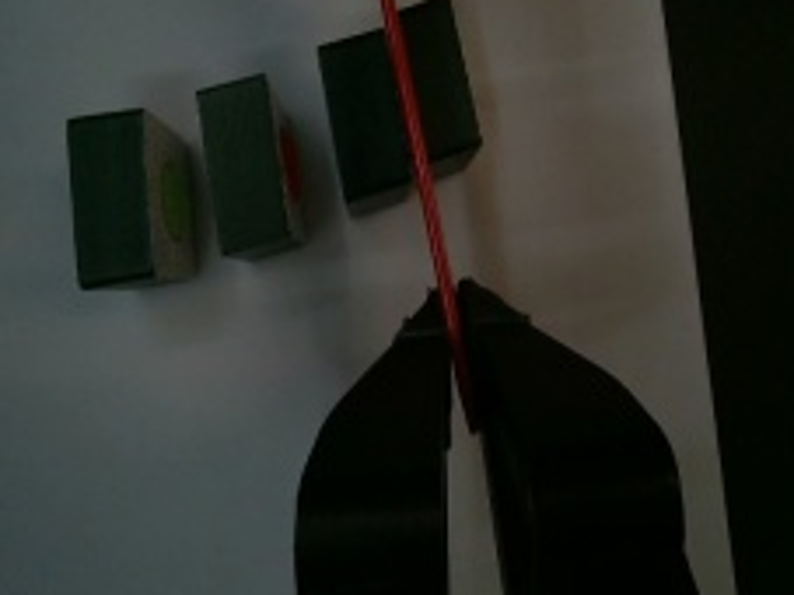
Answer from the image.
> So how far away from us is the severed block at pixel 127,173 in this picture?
14.1 cm
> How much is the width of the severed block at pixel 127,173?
3.2 cm
